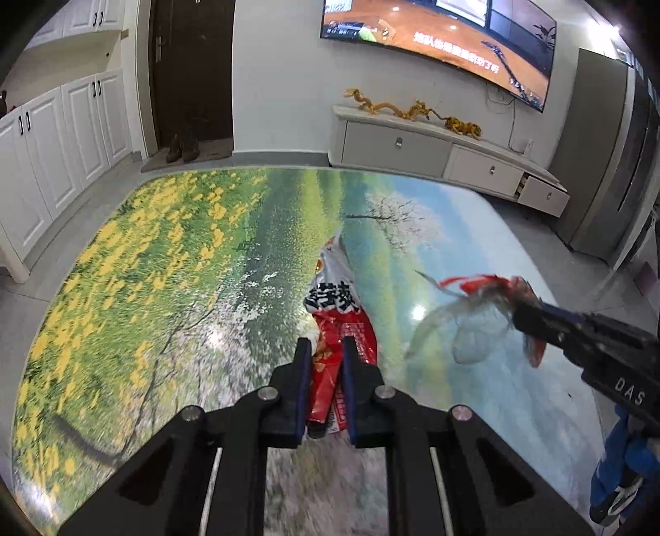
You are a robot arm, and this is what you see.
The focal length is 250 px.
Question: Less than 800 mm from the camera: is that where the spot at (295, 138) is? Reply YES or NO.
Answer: NO

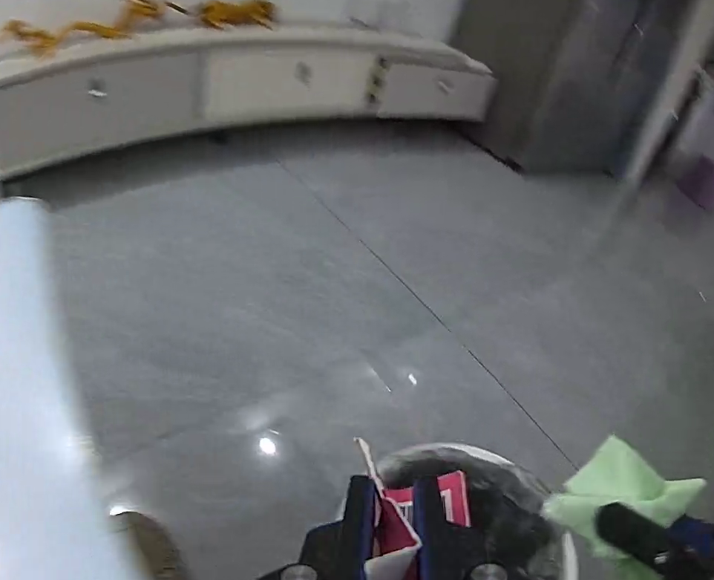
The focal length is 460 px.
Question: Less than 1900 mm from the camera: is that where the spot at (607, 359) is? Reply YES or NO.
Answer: YES

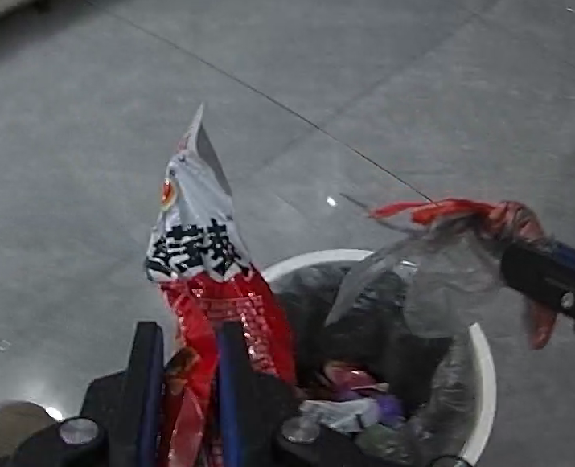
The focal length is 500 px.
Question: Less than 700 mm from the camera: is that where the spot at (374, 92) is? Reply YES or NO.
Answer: NO

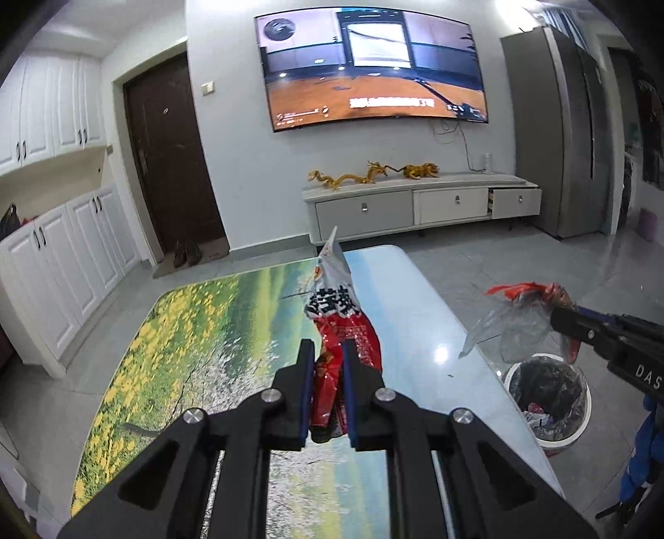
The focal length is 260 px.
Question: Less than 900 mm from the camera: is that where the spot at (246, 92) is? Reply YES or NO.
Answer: NO

